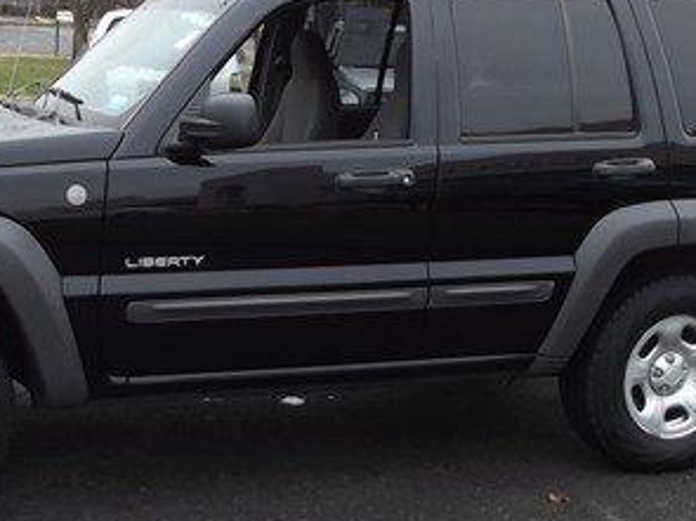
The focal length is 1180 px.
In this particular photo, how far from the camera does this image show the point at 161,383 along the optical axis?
3987 mm

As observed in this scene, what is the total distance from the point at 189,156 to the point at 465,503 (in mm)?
1636

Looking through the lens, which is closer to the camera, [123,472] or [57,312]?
[57,312]

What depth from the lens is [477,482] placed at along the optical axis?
458 cm

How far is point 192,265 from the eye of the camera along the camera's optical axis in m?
3.87

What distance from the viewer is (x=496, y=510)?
4.33 meters

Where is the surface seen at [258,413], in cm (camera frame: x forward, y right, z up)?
(517, -39, -66)

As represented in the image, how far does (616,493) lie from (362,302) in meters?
1.28

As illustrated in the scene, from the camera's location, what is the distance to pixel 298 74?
14.7 feet

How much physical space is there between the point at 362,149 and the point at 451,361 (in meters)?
0.86

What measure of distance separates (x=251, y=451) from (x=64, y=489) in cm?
80

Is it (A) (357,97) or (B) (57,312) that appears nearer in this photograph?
(B) (57,312)

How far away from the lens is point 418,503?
14.2ft

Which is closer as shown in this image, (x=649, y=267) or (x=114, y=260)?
(x=114, y=260)

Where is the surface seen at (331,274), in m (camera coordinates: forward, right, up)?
(4.04, -0.06, -0.05)

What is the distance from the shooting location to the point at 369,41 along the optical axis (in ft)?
14.9

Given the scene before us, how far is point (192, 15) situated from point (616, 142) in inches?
64.5

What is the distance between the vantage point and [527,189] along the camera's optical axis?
424 centimetres

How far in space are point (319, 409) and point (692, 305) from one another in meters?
1.66

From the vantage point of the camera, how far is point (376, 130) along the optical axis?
14.1 feet

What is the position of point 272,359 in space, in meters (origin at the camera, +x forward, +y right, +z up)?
(4.07, -0.26, -0.34)
